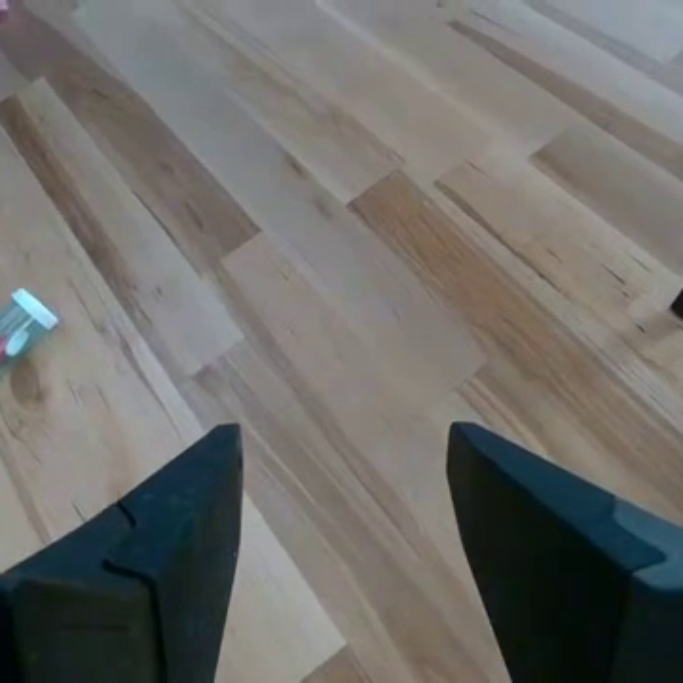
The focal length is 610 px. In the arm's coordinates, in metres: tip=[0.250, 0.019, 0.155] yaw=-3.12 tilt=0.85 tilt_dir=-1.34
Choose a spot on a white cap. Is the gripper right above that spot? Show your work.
White cap: pixel (25, 300)
Going straight down, the gripper lands at: (415, 565)
Error right in the image ≈ -0.193 m
Error up in the image ≈ 0.135 m
Image right, in the arm's axes = (cos(yaw), sin(yaw)) = (cos(-3.12), sin(-3.12)) = (-1.000, -0.022)
Image up, in the arm's axes = (-sin(yaw), cos(yaw)) = (0.022, -1.000)
Move = error right * image right + error up * image up = -0.193 * (-1.000, -0.022) + 0.135 * (0.022, -1.000) = (0.196, -0.131) m
New position = tip + move = (0.250, 0.019) + (0.196, -0.131) = (0.446, -0.112) m
Distance to move = sqrt(0.196^2 + (-0.131)^2) = 0.236 m
Lined up (within 0.02 m)? 0.236 >= 0.02, so no
